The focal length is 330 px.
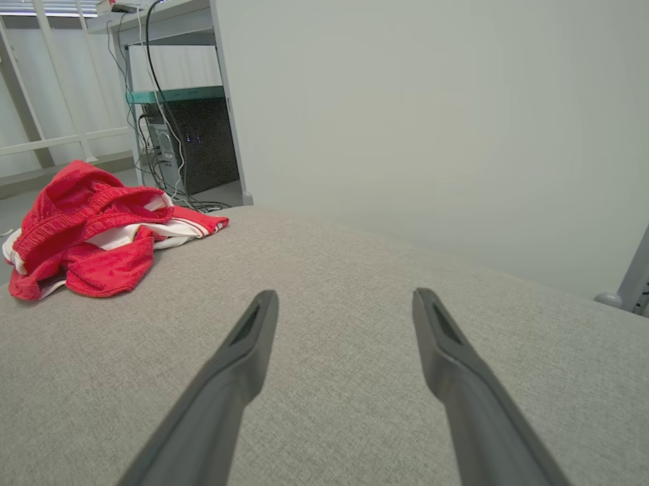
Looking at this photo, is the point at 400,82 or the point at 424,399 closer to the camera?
the point at 424,399

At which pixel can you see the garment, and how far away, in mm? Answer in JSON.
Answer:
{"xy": [97, 229], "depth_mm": 390}

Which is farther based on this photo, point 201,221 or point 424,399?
point 201,221

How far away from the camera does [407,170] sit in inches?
27.25

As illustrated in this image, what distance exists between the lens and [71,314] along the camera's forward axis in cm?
32.1

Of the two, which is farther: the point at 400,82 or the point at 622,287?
the point at 400,82

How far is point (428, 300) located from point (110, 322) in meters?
0.309

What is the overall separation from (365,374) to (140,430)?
0.481ft

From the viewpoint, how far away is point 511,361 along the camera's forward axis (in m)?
0.228

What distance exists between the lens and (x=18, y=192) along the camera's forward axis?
175.1cm

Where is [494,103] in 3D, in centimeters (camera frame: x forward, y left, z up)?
(54.9, -27.8, 22.8)

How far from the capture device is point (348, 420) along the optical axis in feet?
0.636

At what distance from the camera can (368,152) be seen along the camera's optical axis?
2.434 ft

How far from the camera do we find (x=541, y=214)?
55.4 centimetres

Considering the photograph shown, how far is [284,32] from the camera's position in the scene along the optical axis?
2.564 feet

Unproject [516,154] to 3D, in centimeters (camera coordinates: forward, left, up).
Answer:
(55.1, -31.9, 14.8)

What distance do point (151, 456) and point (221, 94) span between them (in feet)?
5.728

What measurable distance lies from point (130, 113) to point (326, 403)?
166.3 centimetres
